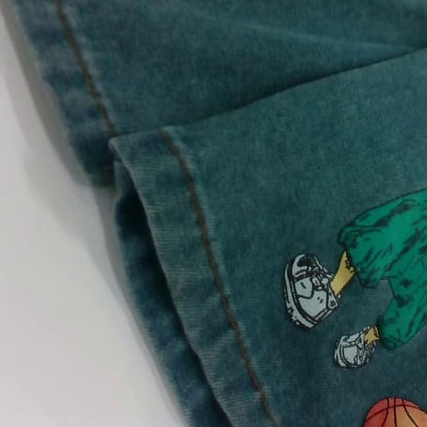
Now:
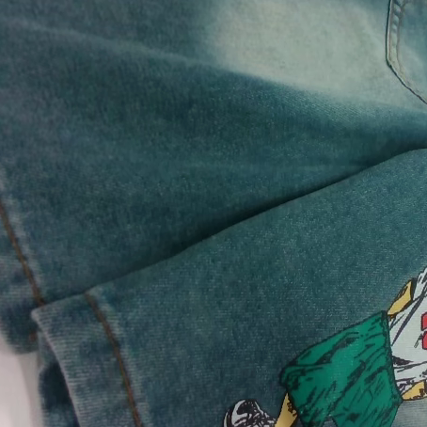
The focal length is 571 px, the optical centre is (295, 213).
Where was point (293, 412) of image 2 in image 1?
[351, 269]
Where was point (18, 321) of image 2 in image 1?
[94, 152]
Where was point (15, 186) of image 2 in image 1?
[87, 25]
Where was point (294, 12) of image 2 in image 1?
out of view
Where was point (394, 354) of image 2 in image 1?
out of view
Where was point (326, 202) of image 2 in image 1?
[387, 73]
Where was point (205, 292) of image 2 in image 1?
[269, 146]
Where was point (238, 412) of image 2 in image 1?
[298, 264]
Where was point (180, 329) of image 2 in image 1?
[245, 177]
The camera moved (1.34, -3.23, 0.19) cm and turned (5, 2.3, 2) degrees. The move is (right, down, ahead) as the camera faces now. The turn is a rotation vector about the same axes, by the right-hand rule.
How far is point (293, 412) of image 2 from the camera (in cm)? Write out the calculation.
In image 1: (351, 269)
Lens distortion: small
Without the rotation = (351, 269) rotated by (-5, -2.3, -2) degrees = (331, 318)
Disparity in y = 318 - 412 = -94 px
Pixels from centre = 318 - 213 = 105 px
Depth = (focal length * move down - pixels from centre * move ahead) / disparity = (571 * (-3.23) - 105 * 0.19) / (-94) = (-1844.33 - 19.95) / (-94) = -1864.28 / (-94) = 19.8 cm
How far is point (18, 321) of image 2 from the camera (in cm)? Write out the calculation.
In image 1: (94, 152)
Lens distortion: small
Without the rotation = (94, 152) rotated by (-5, -2.3, -2) degrees = (68, 209)
Disparity in y = 209 - 321 = -112 px
Pixels from centre = 209 - 213 = -4 px
Depth = (focal length * move down - pixels from centre * move ahead) / disparity = (571 * (-3.23) - (-4) * 0.19) / (-112) = (-1844.33 - (-0.76)) / (-112) = -1843.57 / (-112) = 16.5 cm
